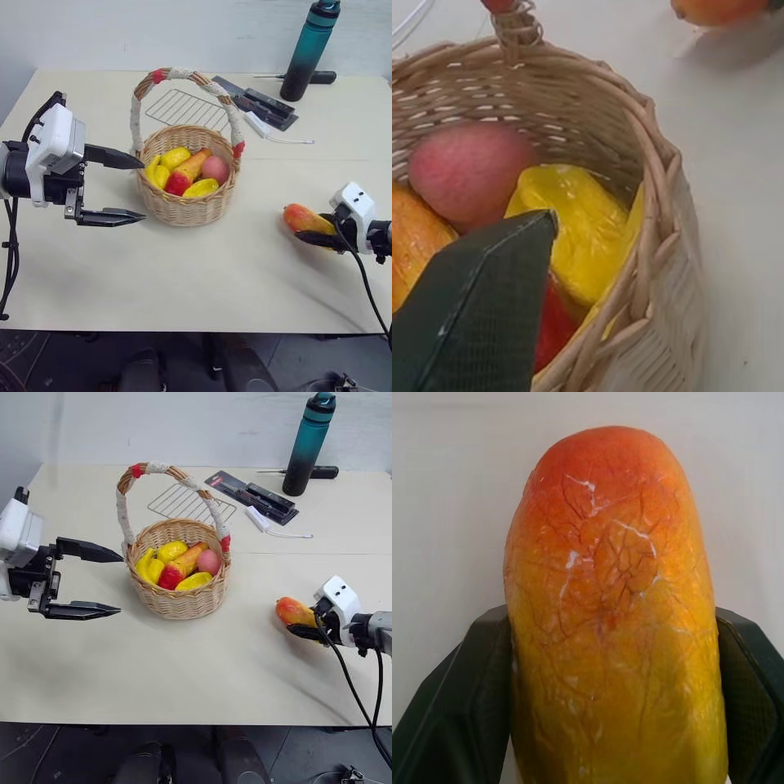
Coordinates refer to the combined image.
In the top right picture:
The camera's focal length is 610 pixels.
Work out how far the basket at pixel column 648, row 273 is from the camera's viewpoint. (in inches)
6.9 inches
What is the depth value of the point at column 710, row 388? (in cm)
25.6 centimeters
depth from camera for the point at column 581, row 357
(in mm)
170 millimeters
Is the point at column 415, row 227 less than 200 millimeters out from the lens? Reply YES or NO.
NO
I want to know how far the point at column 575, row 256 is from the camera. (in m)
0.248 meters
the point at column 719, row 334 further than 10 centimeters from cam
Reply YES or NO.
YES
